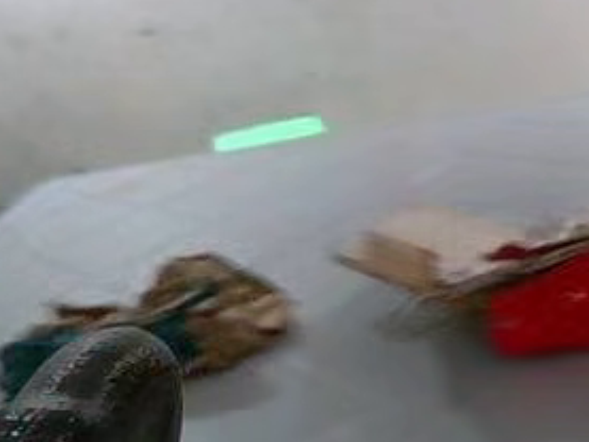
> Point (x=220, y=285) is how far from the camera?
Approximately 42.8 centimeters.
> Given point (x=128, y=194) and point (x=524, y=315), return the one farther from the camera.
Point (x=128, y=194).
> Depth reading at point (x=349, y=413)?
Approximately 33.0 centimeters.
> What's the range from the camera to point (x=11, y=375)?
Approximately 40.2 centimeters.
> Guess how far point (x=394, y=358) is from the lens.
Approximately 36.6 centimeters.
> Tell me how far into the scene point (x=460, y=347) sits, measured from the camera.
Approximately 36.0 centimeters.
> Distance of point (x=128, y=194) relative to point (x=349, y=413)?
Approximately 59.8 centimeters.
